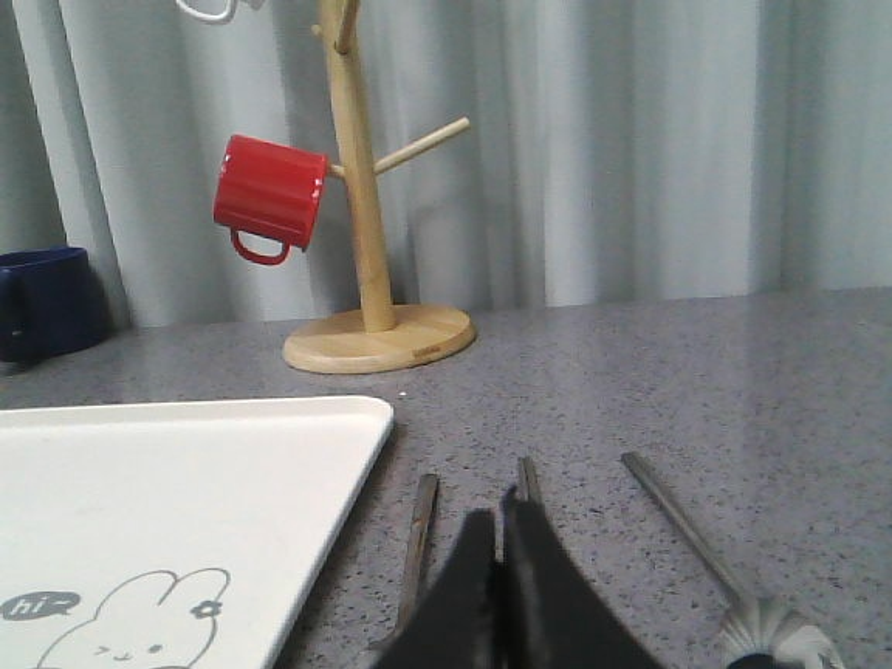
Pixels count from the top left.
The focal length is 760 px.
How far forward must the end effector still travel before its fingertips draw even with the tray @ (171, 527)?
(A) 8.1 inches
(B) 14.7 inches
(A) 8.1 inches
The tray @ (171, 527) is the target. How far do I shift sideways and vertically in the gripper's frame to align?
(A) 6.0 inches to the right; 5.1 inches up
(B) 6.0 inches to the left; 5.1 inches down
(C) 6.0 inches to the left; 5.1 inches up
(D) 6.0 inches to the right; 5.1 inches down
(B) 6.0 inches to the left; 5.1 inches down
